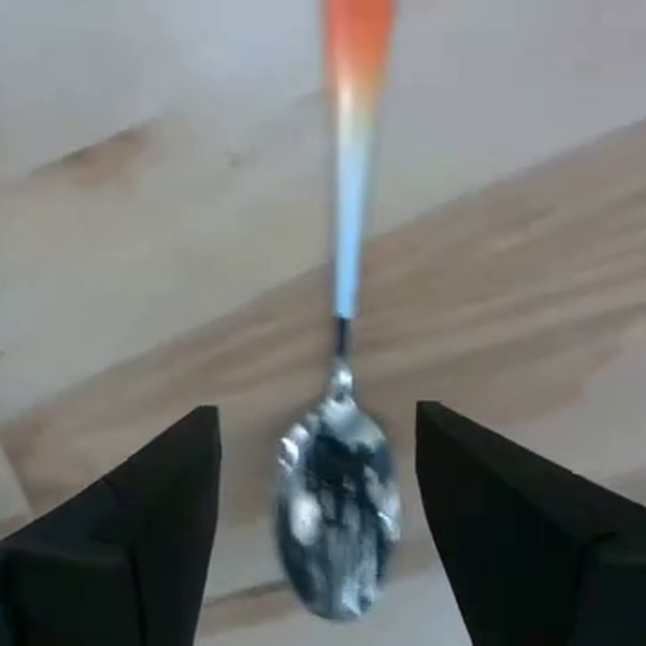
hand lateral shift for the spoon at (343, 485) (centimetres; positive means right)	1.2
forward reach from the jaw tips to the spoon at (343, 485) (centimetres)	3.6
